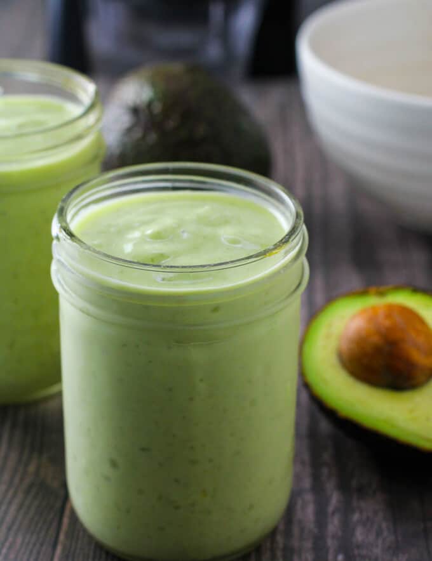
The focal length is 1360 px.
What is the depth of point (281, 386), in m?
0.408
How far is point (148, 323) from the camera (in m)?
0.378
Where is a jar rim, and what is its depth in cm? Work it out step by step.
Location: (182, 173)
Endpoints: (58, 207), (302, 211)
Size in pixels = sqrt((302 - 58)^2 + (211 - 207)^2) = 244 px
Real size ≈ 7.5 cm
Distance from the camera = focal length * real size / size in pixels = 1360 * 7.5 / 244 = 41.8 cm
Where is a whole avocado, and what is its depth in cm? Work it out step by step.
Location: (181, 121)
Endpoints: (106, 106), (266, 139)
Size in pixels = sqrt((266 - 106)^2 + (139 - 106)^2) = 163 px
Real size ≈ 7.2 cm
Distance from the camera = focal length * real size / size in pixels = 1360 * 7.2 / 163 = 60.1 cm
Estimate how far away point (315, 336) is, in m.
0.473
